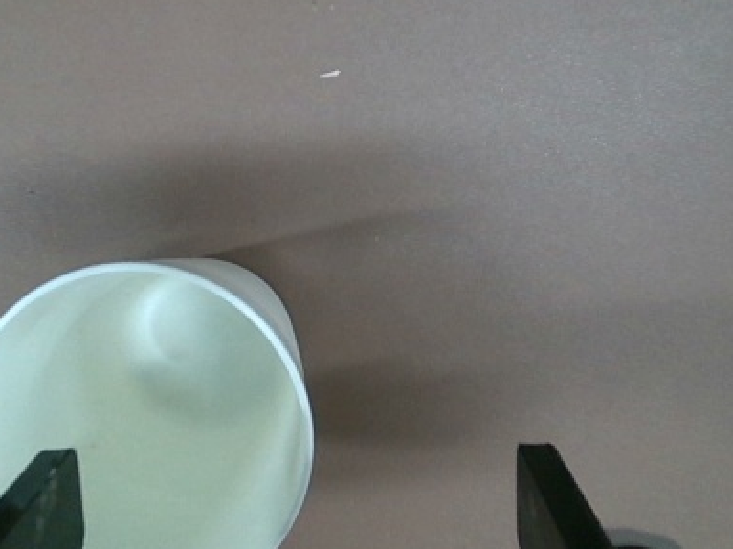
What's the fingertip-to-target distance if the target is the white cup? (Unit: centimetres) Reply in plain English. roughly 8.5 cm
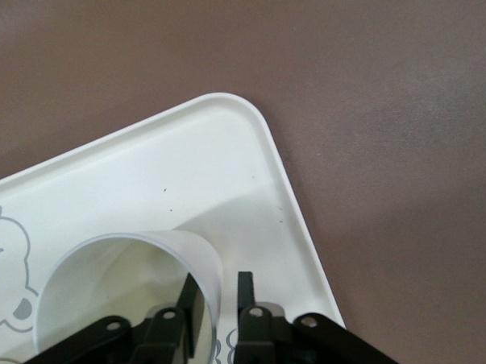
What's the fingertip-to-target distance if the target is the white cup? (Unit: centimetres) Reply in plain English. roughly 6.6 cm
